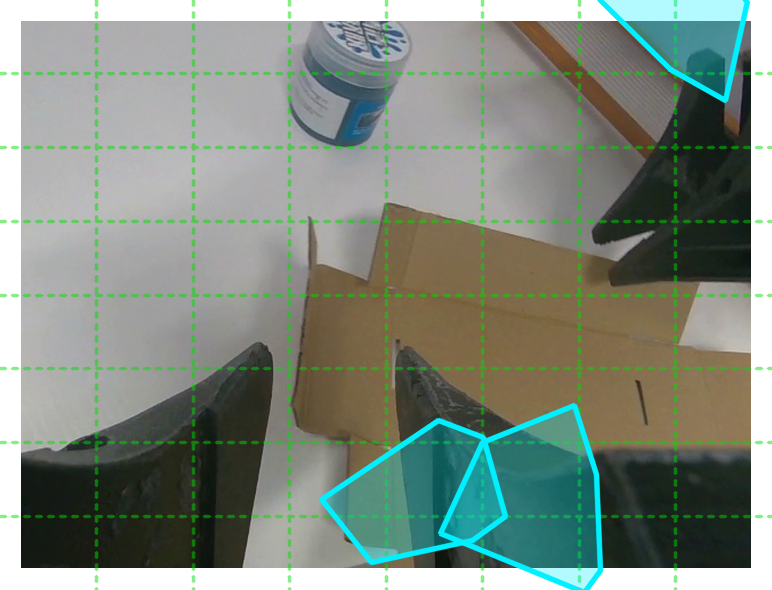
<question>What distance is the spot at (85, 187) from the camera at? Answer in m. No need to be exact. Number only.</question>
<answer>0.25</answer>
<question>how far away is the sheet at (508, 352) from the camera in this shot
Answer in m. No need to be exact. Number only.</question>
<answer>0.31</answer>
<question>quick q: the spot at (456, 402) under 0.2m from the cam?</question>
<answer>Yes.</answer>
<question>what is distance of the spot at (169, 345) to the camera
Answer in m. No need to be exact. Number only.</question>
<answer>0.23</answer>
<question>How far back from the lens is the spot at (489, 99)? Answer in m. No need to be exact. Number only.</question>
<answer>0.44</answer>
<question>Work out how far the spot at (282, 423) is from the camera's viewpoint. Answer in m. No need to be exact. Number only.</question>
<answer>0.24</answer>
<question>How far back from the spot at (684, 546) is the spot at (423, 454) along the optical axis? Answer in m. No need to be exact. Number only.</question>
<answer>0.06</answer>
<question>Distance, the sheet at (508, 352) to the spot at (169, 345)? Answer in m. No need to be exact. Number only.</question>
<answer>0.19</answer>
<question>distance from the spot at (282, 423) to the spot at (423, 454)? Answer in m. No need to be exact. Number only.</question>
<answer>0.16</answer>
